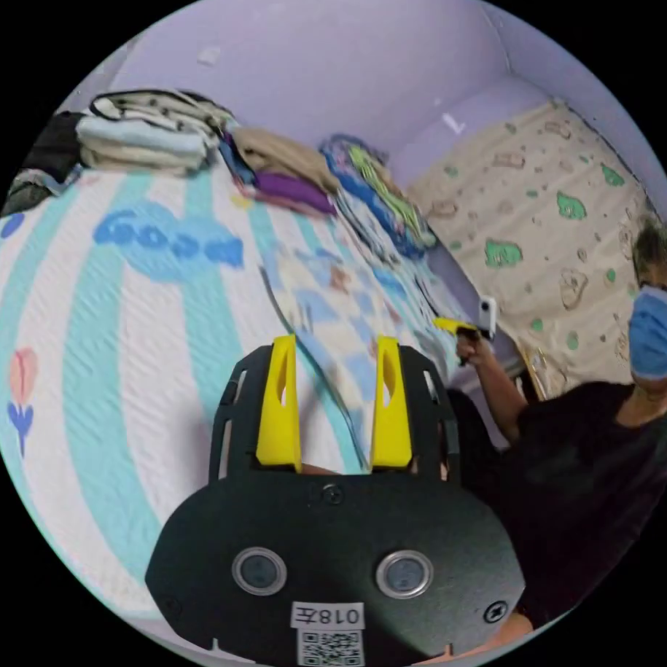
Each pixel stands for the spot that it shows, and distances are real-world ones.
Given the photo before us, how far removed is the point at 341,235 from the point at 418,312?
0.380m

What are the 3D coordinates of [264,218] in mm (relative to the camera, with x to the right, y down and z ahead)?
(-137, -225, 354)

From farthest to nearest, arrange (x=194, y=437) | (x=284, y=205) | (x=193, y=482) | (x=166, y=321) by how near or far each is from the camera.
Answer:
(x=284, y=205) > (x=166, y=321) > (x=194, y=437) > (x=193, y=482)

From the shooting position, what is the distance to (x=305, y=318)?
0.890ft

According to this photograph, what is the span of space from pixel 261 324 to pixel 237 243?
0.469ft

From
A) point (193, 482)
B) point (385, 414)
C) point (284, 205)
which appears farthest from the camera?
point (284, 205)

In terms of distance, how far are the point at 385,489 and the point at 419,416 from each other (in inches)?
1.37

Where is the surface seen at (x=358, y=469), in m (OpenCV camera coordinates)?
(0.028, 0.158, 0.206)

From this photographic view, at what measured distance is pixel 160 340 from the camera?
0.479 ft

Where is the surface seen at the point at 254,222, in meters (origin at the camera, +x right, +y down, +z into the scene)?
(-0.143, -0.200, 0.326)

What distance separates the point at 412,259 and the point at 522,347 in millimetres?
802

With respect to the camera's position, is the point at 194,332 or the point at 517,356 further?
the point at 517,356

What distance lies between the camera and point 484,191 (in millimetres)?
811

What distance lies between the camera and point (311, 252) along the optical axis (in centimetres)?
40.5

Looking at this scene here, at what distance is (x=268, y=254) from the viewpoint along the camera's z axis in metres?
0.285

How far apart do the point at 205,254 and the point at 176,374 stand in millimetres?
165

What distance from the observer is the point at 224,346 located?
0.619 feet

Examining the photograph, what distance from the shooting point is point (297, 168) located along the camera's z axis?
37.9 cm

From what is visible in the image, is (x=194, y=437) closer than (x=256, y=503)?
No

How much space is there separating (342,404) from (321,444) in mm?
58

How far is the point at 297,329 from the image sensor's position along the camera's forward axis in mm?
252

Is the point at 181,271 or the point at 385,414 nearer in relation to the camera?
the point at 385,414

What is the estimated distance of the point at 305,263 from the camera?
12.94 inches
